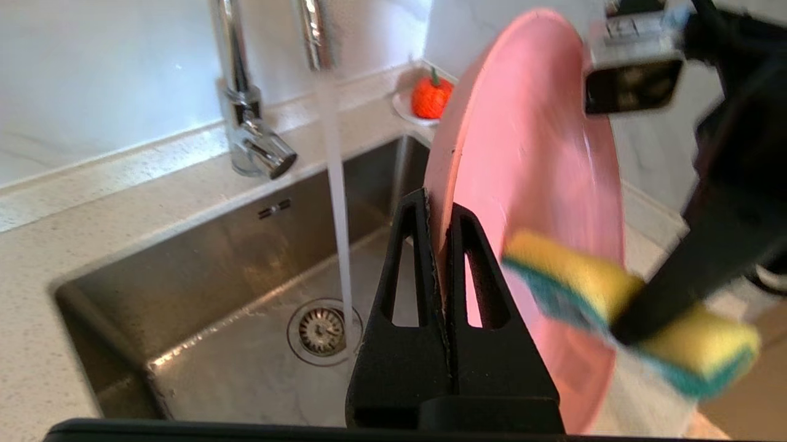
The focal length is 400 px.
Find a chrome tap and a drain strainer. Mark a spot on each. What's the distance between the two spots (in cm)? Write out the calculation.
Chrome tap: at (243, 92), depth ≈ 45.9 cm
Drain strainer: at (323, 332), depth ≈ 67.1 cm
Offset in the image plane ≈ 33.5 cm
Depth offset = 67.1 - 45.9 = 21.2 cm
Distance = sqrt(offset in the image plane^2 + depth offset^2) = sqrt(33.5^2 + 21.2^2) = 39.6 cm
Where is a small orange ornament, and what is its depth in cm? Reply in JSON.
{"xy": [430, 99], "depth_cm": 65.3}
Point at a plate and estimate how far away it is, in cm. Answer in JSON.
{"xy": [529, 166], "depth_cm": 21.5}
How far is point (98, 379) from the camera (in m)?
0.392
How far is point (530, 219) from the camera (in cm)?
22.2
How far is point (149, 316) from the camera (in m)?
0.537
